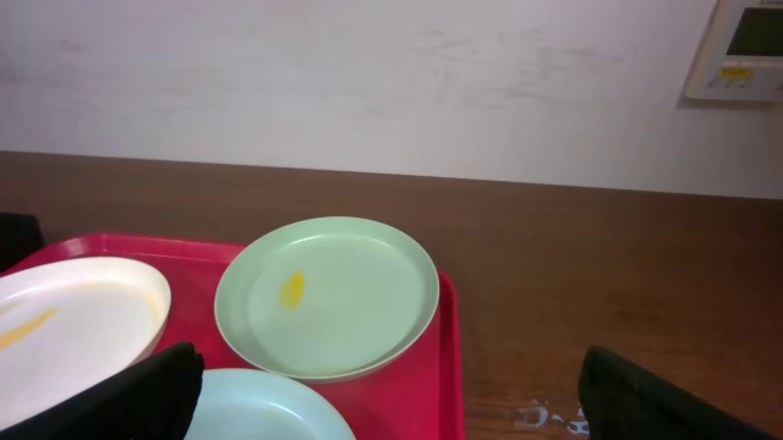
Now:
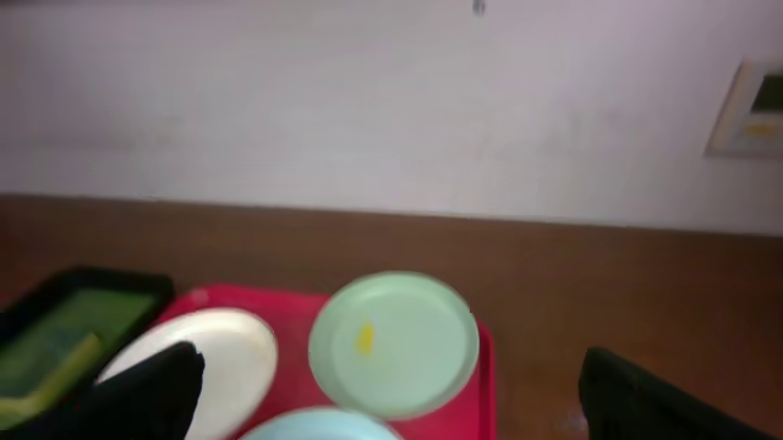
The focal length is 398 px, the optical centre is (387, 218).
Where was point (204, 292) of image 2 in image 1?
[85, 241]
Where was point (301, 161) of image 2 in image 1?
[232, 107]
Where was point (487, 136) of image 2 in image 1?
[449, 78]
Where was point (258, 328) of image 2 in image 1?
[149, 279]
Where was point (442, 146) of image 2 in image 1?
[397, 89]
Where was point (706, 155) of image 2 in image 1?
[683, 104]
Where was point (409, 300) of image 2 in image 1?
[353, 248]
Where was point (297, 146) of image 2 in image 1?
[228, 86]
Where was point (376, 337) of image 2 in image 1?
[308, 288]
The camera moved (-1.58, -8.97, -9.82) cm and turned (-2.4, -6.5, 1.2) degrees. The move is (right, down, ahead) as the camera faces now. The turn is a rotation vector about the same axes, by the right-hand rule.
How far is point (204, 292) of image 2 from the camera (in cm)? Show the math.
Same point in image 1: (85, 241)
Lens distortion: small
Corrected for the turn = (85, 241) rotated by (2.4, 6.5, -1.2) degrees = (152, 229)
Parallax in y = 229 - 292 = -63 px
Pixels from centre = 229 - 218 = 11 px
Depth = (focal length · move down - pixels from centre · move ahead) / parallax = (398 · (-8.97) - 11 · (-9.82)) / (-63) = (-3570.06 - (-108.02)) / (-63) = -3462.04 / (-63) = 55.0 cm
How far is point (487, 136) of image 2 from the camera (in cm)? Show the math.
Same point in image 1: (449, 78)
Lens distortion: small
Corrected for the turn = (449, 78) rotated by (2.4, 6.5, -1.2) degrees = (494, 53)
Parallax in y = 53 - 136 = -83 px
Pixels from centre = 53 - 218 = -165 px
Depth = (focal length · move down - pixels from centre · move ahead) / parallax = (398 · (-8.97) - (-165) · (-9.82)) / (-83) = (-3570.06 - 1620.3) / (-83) = -5190.36 / (-83) = 62.5 cm
